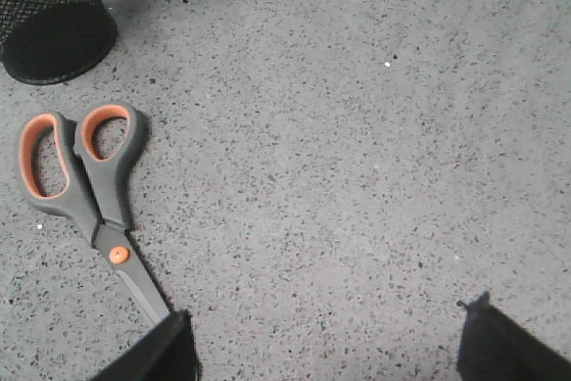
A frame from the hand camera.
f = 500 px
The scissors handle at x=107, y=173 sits 0.23 metres from the gripper's fingertips.
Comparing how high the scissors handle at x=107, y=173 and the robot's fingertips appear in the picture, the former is higher.
